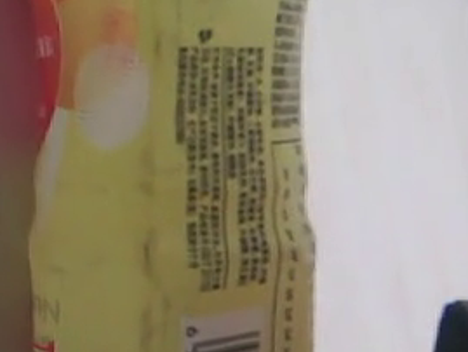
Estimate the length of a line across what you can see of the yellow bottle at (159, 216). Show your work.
Physical size ≈ 5.6 cm
Edge pixels: (33, 216), (307, 216)
Size in the image = 307 − 33 = 274 px
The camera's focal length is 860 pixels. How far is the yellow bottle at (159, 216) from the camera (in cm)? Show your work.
Distance = focal length × physical size ÷ size in the image = 860 × 5.6 ÷ 274 = 17.6 cm
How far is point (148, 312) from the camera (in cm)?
15.9
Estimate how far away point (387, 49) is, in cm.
36.3
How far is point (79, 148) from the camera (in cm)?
16.8
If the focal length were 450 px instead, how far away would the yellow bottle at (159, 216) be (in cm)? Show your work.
Distance = focal length × physical size ÷ size in the image = 450 × 5.6 ÷ 274 = 9.2 cm
